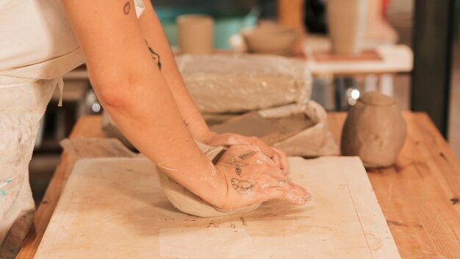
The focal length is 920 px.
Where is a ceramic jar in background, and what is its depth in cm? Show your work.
Position in the image: (374, 130)
Edges: (370, 167), (377, 92)
Size in the image = sqrt((377 - 370)^2 + (167 - 92)^2) = 75 px
Real size: about 15.0 cm
Distance = focal length * real size / size in the image = 920 * 15.0 / 75 = 184.0 cm
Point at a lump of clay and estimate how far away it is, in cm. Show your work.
Position in the image: (193, 199)
Edges: (159, 179), (253, 210)
Size in the image = sqrt((253 - 159)^2 + (210 - 179)^2) = 99 px
Real size: about 16.1 cm
Distance = focal length * real size / size in the image = 920 * 16.1 / 99 = 149.6 cm
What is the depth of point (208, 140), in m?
1.60
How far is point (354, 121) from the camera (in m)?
1.84
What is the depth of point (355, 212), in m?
1.52
